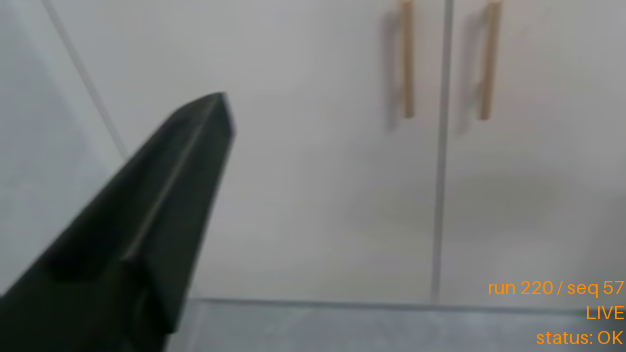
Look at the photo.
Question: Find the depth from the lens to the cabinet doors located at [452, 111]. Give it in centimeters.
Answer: 59.6

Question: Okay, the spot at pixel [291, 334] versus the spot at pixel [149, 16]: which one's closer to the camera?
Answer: spot at pixel [149, 16]

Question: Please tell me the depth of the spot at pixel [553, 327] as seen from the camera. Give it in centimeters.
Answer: 95.9

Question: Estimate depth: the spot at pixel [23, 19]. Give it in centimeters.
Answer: 59.4

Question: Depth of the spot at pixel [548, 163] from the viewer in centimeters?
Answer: 63.6

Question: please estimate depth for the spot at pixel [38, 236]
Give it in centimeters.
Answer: 65.4

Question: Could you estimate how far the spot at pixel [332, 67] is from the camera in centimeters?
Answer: 57.4

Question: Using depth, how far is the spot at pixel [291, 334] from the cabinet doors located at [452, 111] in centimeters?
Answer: 58.0

